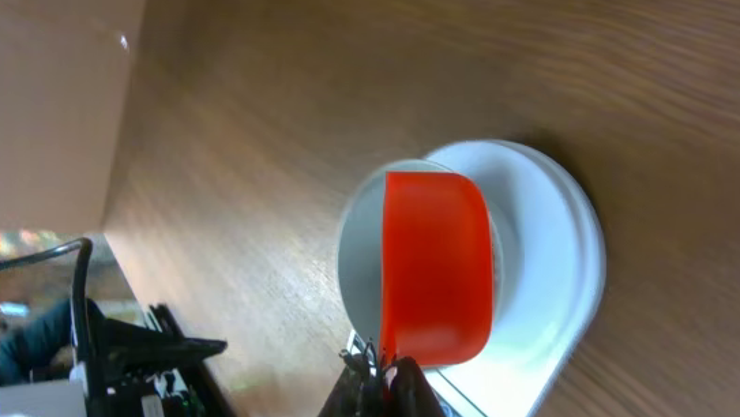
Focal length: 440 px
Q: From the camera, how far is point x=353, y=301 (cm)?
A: 29.1
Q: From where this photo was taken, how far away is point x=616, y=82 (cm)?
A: 25.6
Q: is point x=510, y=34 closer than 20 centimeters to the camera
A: no
